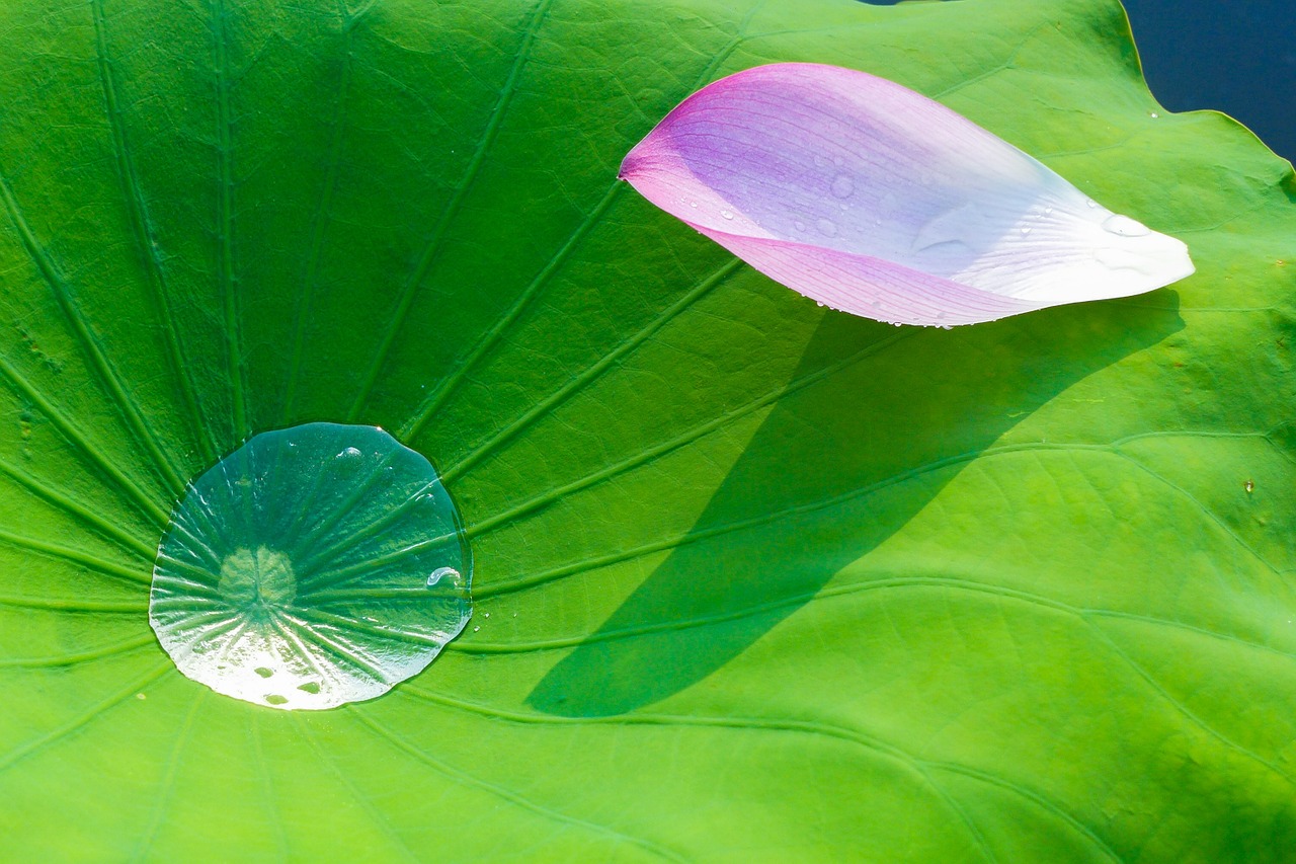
Prompt: Quick one: depth of the lotus petal seen at (888,200)?
Response: 0.270 metres

Prompt: Can you tell me whether point (1134,718) or point (106,30) is closer to the camera?
Response: point (1134,718)

Prompt: What depth does the camera see point (733,566) at?
Response: 0.274 metres

Prompt: How far does the camera sit from point (666,694)?
Response: 0.261 metres

